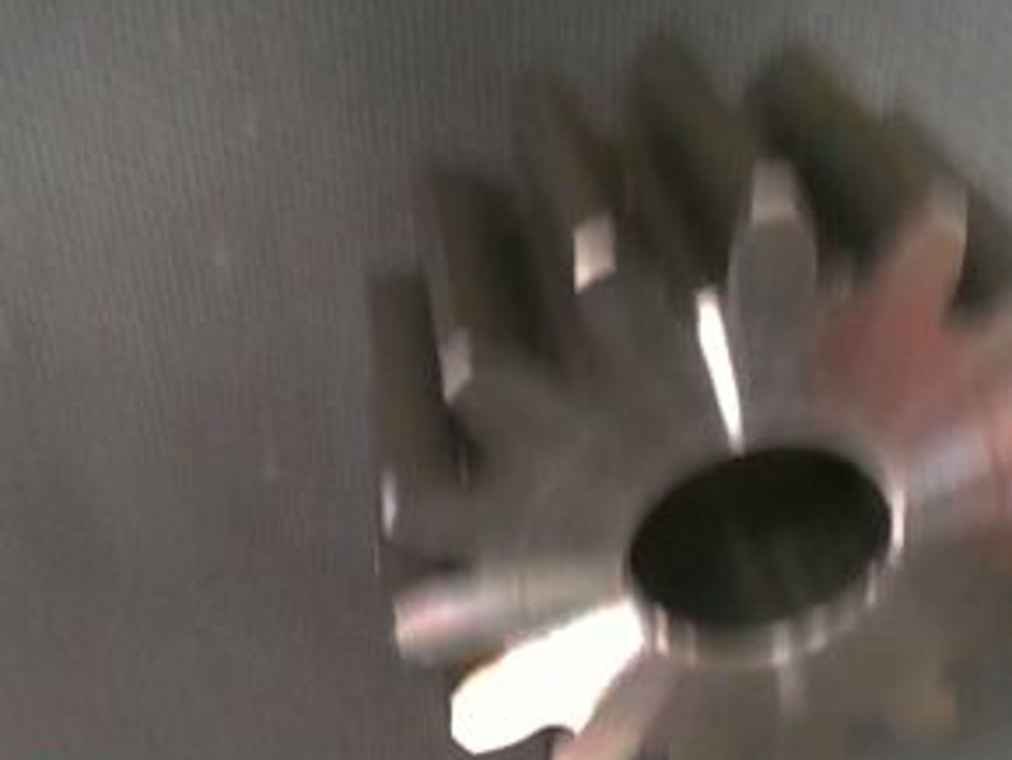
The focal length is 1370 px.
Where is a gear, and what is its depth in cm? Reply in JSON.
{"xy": [740, 397], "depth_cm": 7.0}
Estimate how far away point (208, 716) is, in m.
0.11
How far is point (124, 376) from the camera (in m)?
0.09
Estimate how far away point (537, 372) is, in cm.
6.8
